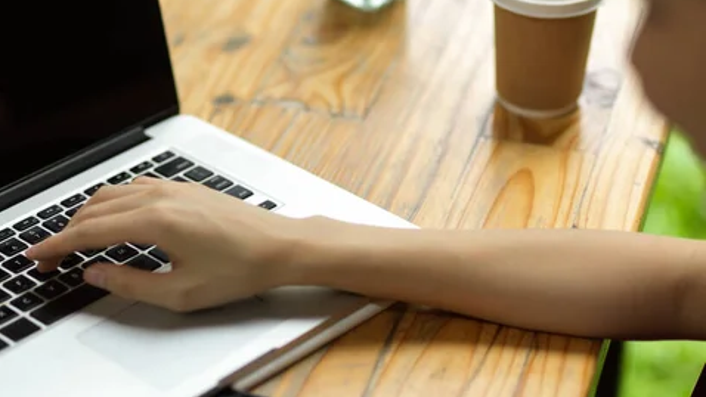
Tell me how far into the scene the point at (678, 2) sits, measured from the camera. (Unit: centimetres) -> 90.2 cm.
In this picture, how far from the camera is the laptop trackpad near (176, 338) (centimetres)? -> 101.6 cm.
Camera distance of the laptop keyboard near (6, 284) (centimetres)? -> 105.7 cm.
